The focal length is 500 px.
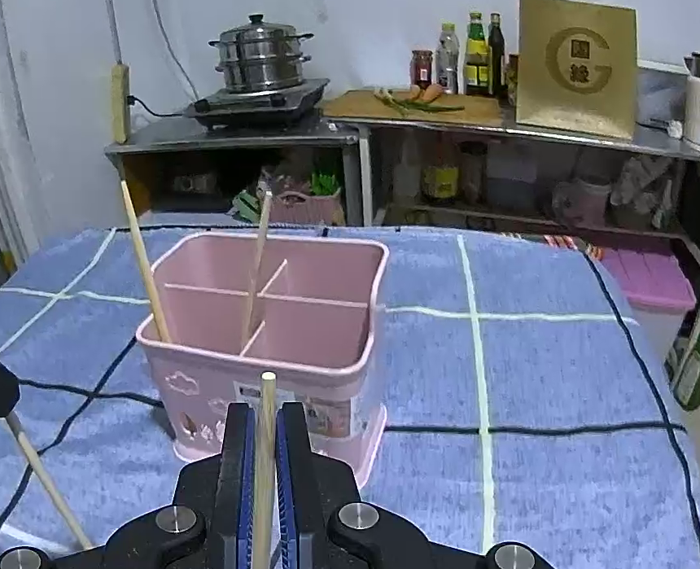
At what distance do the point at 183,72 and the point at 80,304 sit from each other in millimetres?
1346

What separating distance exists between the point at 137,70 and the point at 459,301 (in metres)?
1.35

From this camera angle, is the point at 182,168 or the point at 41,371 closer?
the point at 41,371

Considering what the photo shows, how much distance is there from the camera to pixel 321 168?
130.6cm

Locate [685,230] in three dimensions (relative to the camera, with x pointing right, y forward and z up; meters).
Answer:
(1.097, 1.342, 0.172)

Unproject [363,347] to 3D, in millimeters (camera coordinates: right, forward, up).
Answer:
(8, 300, -37)

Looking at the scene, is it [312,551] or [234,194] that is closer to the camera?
[312,551]

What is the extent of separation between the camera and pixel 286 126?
1.26 meters

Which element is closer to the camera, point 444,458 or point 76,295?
point 444,458

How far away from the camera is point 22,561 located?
0.182 ft

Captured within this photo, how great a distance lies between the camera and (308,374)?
0.870 feet

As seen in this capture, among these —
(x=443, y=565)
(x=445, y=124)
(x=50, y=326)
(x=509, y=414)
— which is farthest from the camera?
(x=445, y=124)

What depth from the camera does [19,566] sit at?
54 mm

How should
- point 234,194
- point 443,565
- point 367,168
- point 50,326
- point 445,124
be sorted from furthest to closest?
point 234,194
point 367,168
point 445,124
point 50,326
point 443,565

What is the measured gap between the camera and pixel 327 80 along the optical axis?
149.7 centimetres

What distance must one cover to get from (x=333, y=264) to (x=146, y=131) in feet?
4.33

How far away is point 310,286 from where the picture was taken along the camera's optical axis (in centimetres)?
34.8

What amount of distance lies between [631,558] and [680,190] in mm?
1520

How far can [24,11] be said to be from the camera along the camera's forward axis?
0.93 metres

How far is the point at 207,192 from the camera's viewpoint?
146.4 centimetres

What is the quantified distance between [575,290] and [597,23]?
0.77 m

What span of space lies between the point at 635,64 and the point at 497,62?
51.6 centimetres

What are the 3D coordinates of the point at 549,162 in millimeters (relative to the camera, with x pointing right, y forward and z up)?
(633, 1445, 373)
